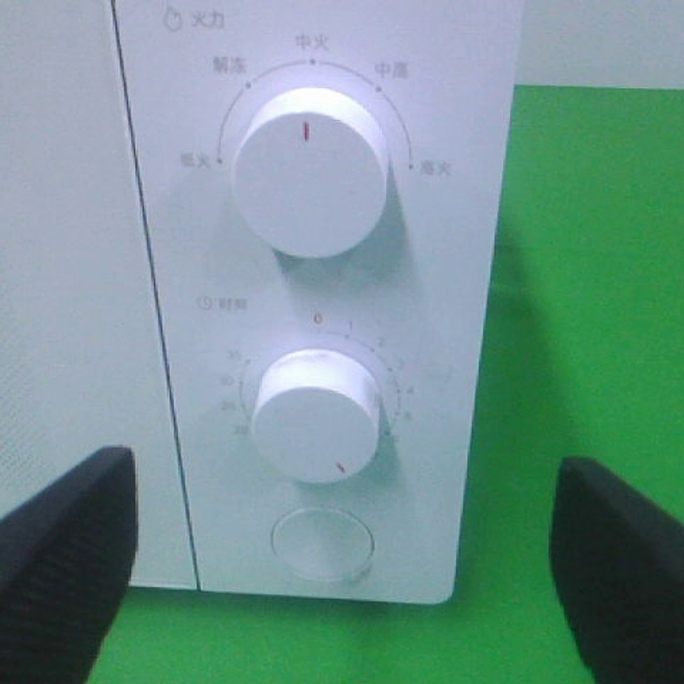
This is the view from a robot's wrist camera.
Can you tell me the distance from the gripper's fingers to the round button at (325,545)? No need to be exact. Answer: 13 centimetres.
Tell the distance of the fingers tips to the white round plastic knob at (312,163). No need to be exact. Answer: 8 centimetres.
